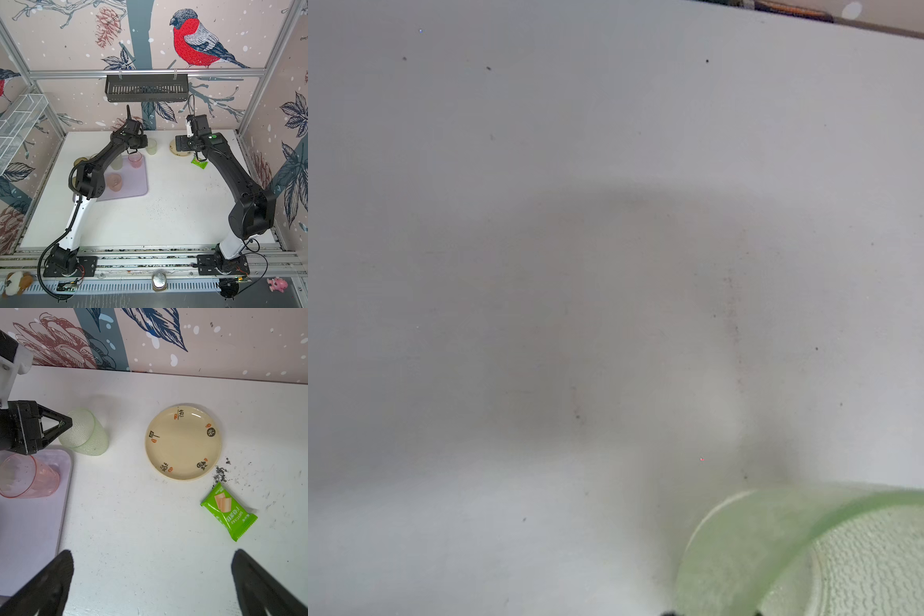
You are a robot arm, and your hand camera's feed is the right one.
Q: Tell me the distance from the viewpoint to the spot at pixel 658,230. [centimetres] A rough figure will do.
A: 17
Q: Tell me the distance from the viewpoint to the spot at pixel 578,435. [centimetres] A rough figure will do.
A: 16
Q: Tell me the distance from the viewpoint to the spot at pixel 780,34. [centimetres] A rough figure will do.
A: 20
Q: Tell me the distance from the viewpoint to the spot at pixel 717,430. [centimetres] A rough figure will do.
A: 16
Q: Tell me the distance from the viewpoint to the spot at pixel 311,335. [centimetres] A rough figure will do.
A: 15
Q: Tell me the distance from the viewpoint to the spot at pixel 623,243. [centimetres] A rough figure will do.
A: 17
